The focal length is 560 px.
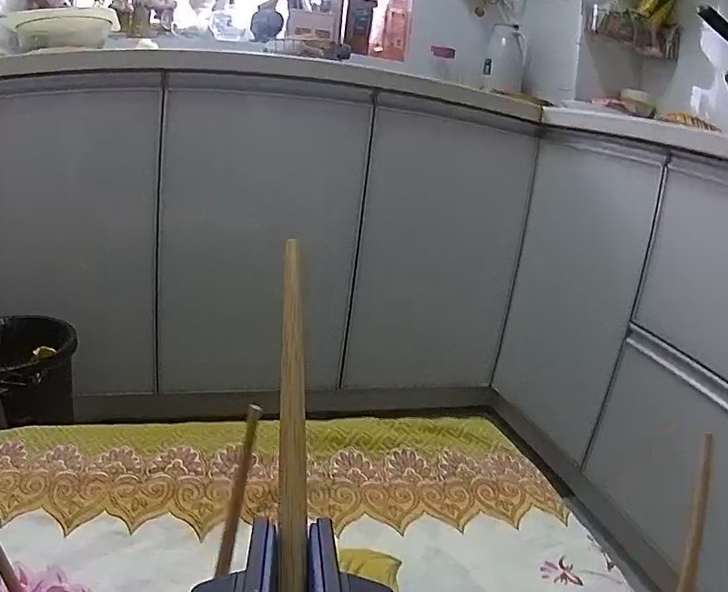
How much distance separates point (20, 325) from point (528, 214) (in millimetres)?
1103

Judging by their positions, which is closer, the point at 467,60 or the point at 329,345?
the point at 329,345

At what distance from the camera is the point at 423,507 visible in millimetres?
520

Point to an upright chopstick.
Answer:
(291, 386)

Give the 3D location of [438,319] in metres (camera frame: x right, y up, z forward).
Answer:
(0.170, -0.050, 1.288)

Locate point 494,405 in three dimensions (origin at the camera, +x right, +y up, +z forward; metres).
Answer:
(0.342, -0.274, 1.413)

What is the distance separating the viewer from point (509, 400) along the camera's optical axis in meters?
1.326

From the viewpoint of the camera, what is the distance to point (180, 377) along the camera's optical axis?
111.6 cm

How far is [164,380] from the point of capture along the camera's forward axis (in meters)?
1.105

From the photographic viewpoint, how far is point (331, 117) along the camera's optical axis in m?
1.064

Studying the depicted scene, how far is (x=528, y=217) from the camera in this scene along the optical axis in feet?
4.200

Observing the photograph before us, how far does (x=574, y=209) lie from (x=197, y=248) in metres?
0.769

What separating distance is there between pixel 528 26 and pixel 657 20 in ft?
1.437

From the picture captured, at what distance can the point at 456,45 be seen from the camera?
5.374ft

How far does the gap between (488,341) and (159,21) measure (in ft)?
4.122

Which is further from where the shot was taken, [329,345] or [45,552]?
[329,345]

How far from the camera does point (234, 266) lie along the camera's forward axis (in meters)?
1.086

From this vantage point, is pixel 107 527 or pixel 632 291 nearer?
pixel 107 527
